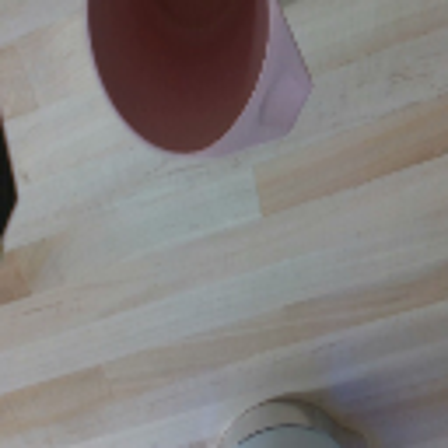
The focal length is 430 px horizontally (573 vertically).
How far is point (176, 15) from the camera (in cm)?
26.8
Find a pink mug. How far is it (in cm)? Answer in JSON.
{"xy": [190, 71], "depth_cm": 24.6}
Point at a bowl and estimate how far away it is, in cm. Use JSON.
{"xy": [278, 425], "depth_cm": 37.8}
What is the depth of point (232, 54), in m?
0.239
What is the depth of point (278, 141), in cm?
29.9
